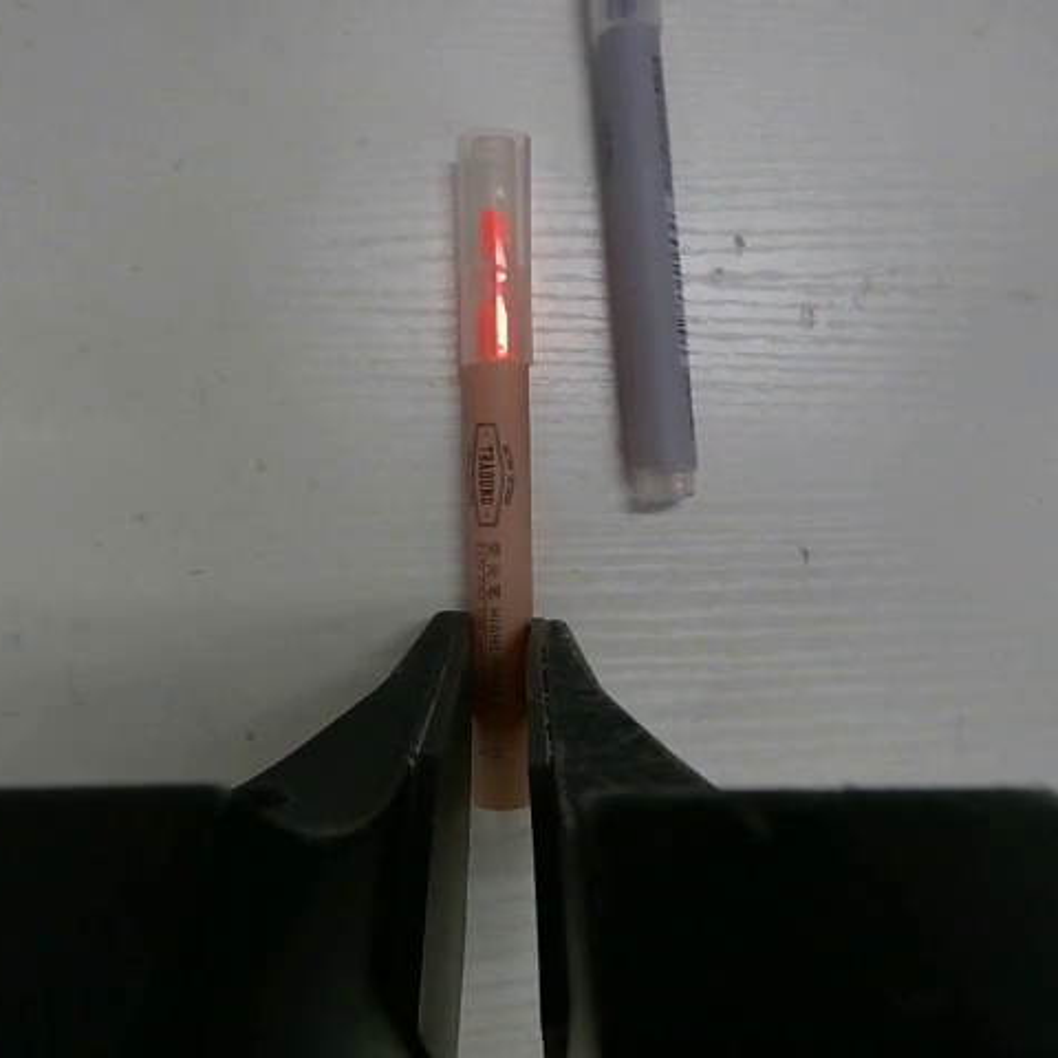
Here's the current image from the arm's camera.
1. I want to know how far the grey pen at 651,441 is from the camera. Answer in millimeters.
146 mm
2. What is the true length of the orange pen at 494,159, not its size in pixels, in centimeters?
11.6 cm
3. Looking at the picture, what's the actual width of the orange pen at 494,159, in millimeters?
11 mm
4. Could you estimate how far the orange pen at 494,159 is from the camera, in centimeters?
14.8 cm
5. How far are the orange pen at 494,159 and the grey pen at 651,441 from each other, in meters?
0.056 m
